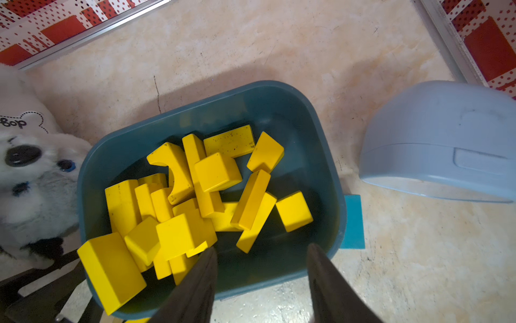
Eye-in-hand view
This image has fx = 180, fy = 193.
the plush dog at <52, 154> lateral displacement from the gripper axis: 8.4 inches left
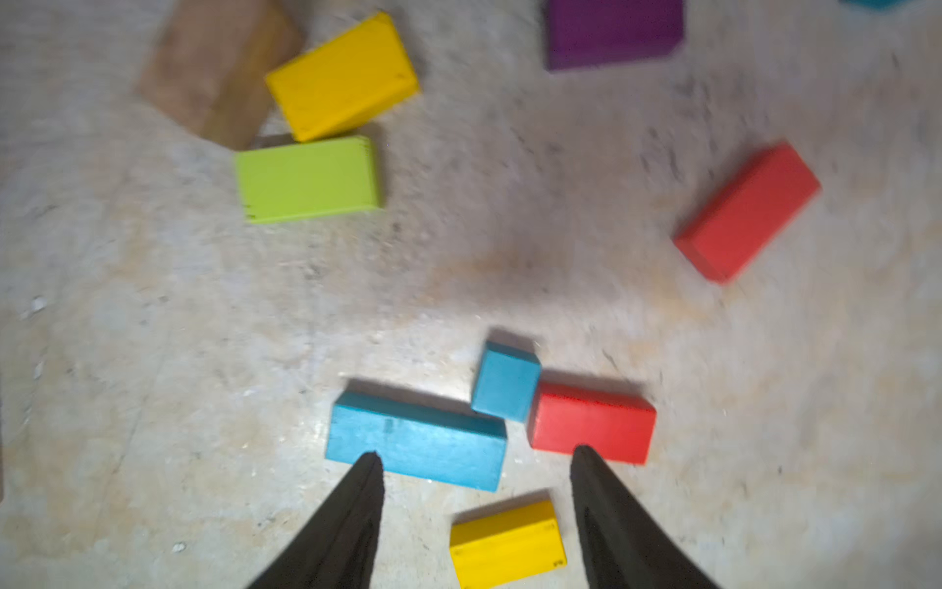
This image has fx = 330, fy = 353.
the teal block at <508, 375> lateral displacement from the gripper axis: 0.6 inches right
